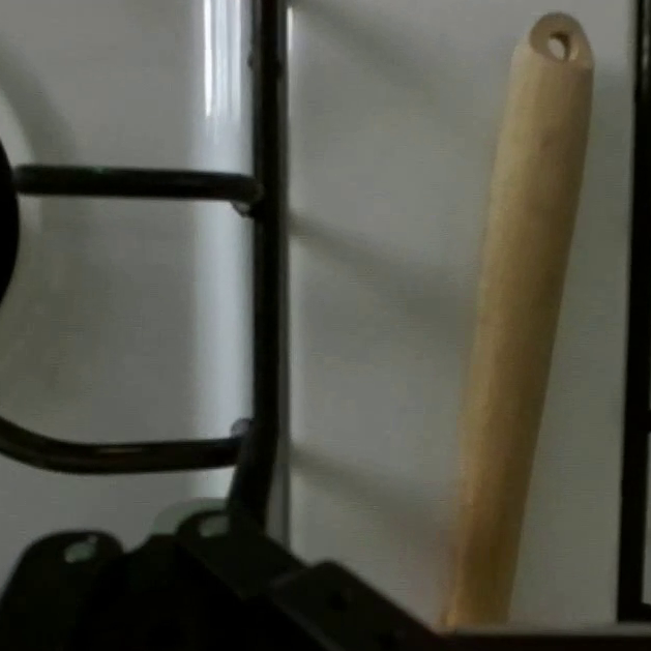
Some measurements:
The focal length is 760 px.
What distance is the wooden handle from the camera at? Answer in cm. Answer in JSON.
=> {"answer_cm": 18.8}
